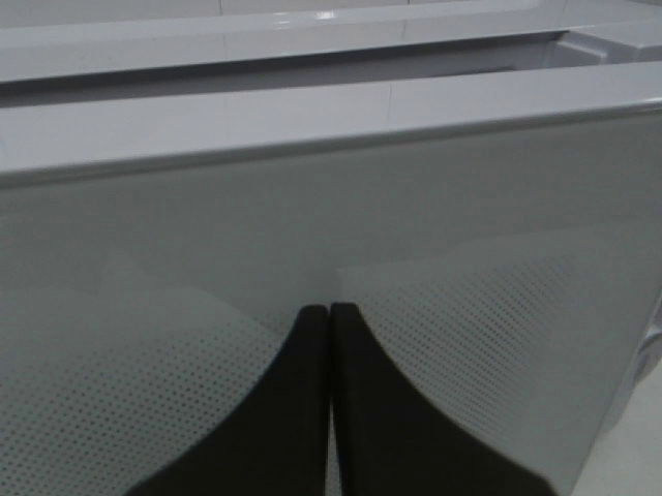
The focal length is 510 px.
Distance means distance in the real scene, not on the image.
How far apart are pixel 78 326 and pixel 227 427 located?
5.1 cm

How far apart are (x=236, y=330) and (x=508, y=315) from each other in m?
0.08

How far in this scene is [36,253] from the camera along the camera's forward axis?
0.10 m

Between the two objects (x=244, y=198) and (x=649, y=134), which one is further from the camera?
(x=649, y=134)

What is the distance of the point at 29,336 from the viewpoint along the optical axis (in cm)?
10.4

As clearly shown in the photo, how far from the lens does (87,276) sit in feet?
0.34

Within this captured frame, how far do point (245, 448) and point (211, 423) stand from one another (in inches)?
2.65

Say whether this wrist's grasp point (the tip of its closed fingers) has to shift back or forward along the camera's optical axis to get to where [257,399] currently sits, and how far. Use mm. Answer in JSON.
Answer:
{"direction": "back", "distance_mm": 41}

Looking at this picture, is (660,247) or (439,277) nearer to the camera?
(439,277)

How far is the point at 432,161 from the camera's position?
11.4 cm

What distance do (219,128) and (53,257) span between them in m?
0.04

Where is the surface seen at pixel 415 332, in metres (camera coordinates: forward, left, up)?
(0.136, -0.023, -0.029)

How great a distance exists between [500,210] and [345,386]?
0.213 ft

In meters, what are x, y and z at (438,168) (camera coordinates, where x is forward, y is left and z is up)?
(0.115, -0.024, 0.013)

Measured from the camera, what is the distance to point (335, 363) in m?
0.10

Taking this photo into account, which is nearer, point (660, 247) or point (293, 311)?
point (293, 311)

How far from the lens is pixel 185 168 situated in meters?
0.10

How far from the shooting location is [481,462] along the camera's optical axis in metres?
0.06

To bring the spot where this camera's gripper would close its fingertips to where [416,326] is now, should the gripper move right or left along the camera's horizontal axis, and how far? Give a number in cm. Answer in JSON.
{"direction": "right", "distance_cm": 2.3}

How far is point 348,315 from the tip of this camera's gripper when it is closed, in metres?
0.02

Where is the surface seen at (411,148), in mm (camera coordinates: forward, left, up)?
(110, -18, 17)

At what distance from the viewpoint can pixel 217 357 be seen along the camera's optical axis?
12.0cm

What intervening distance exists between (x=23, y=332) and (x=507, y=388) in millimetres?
134

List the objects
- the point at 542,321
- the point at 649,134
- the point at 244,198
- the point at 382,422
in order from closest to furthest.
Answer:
the point at 382,422 → the point at 244,198 → the point at 649,134 → the point at 542,321

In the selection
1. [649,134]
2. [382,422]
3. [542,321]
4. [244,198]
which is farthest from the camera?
[542,321]

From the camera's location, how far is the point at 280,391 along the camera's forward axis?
0.08m

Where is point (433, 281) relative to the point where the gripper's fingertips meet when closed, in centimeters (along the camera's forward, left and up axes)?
(1.0, -2.7, 1.7)
